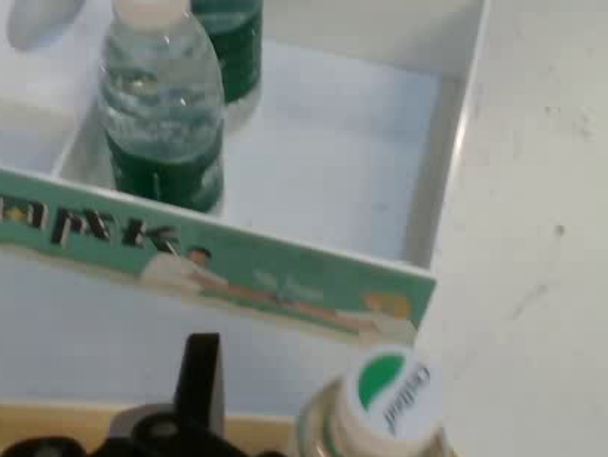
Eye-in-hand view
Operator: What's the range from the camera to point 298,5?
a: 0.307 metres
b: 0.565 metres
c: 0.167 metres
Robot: b
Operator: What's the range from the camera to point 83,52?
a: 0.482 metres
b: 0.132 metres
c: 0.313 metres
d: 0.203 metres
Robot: a
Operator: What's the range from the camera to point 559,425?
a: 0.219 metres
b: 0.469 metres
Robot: b
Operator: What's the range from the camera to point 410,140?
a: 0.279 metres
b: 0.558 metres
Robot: b
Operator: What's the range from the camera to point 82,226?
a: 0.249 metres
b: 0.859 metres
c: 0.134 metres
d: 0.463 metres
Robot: d
